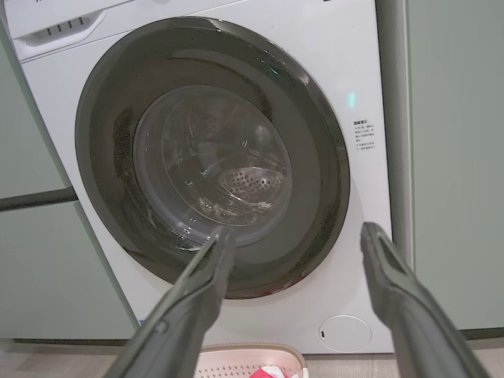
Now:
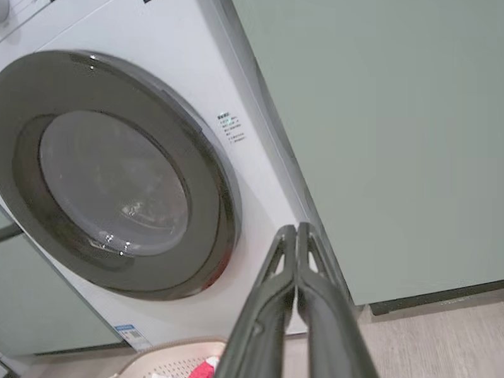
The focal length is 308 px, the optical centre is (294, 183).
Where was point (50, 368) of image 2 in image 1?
[34, 358]
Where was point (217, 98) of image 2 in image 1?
[362, 105]
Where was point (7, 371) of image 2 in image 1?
out of view
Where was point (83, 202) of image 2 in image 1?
[160, 180]
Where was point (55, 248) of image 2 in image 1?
[116, 224]
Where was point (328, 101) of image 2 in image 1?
[463, 128]
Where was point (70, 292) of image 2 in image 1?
[103, 275]
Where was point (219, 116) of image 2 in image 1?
[356, 122]
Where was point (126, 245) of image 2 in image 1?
[193, 233]
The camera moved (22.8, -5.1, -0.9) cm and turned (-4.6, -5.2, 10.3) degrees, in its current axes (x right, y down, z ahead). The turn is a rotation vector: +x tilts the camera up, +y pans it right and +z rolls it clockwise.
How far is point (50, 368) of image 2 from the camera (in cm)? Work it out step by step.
Same point in image 1: (34, 358)
Lens distortion: too large to triangulate
Depth ~ 100.4 cm
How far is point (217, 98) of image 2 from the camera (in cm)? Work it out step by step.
Same point in image 1: (362, 105)
Lens distortion: small
Corrected for the turn = (362, 105) rotated by (4.6, 5.2, -10.3) degrees = (376, 62)
Shift in x = 376 - 217 = 159 px
Pixels from centre = 376 - 294 = 82 px
Depth = (focal length * move right - pixels from centre * move ahead) / shift = (308 * 22.8 - 82 * (-0.9)) / 159 = (7022.4 - (-73.8)) / 159 = 7096.2 / 159 = 44.6 cm
